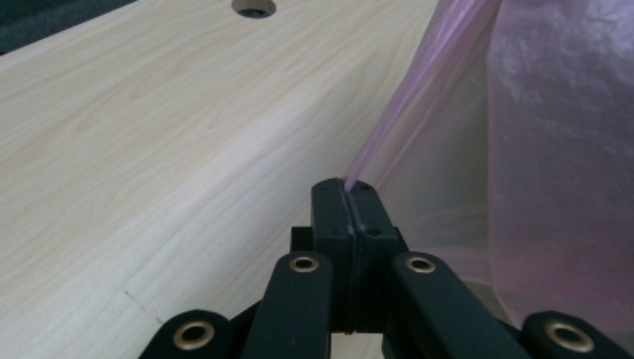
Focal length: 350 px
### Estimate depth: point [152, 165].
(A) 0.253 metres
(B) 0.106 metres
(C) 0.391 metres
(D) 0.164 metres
A

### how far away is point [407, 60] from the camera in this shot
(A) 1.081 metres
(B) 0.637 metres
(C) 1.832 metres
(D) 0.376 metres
D

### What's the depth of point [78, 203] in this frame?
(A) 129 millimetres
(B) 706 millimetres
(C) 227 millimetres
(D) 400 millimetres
C

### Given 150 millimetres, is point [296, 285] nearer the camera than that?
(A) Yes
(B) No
A

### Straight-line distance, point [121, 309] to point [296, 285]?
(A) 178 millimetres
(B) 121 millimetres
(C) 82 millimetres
A

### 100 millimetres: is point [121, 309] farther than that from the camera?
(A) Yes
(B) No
A

